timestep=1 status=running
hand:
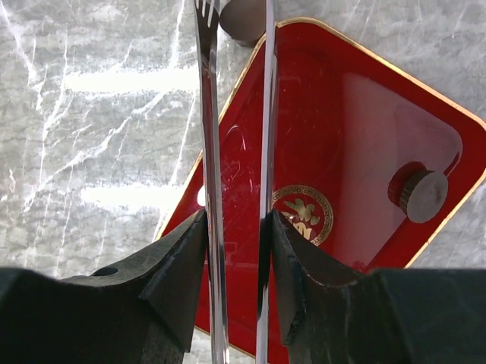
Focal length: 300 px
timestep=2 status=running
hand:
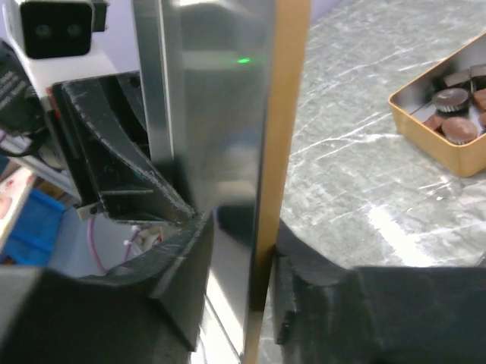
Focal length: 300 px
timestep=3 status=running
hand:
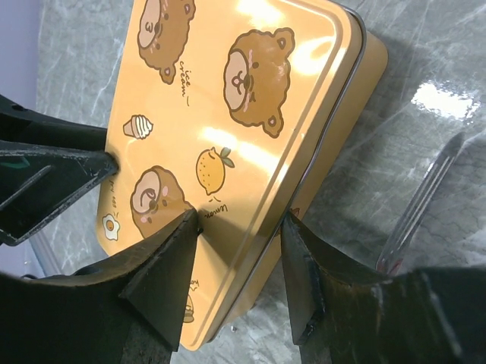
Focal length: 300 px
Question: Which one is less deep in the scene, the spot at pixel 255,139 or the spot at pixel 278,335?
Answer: the spot at pixel 255,139

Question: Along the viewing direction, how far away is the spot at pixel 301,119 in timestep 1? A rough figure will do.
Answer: 21 cm

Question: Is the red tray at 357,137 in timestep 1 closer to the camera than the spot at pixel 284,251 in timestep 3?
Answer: nope

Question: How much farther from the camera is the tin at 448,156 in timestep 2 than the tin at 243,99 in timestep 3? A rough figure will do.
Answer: 17 cm

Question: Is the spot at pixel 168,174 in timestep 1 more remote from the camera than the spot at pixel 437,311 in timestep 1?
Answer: yep

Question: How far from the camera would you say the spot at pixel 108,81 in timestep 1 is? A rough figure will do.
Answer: 21 cm

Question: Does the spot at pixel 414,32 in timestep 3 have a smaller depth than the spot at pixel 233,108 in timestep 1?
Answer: yep

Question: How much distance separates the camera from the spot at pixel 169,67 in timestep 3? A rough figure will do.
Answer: 14 cm

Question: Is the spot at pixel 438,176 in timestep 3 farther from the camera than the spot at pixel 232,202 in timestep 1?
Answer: nope

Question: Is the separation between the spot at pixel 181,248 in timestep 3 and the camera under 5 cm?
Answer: nope

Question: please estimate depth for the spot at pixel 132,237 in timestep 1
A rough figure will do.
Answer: 25 cm

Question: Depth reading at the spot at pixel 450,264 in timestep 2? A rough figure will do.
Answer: 26 cm

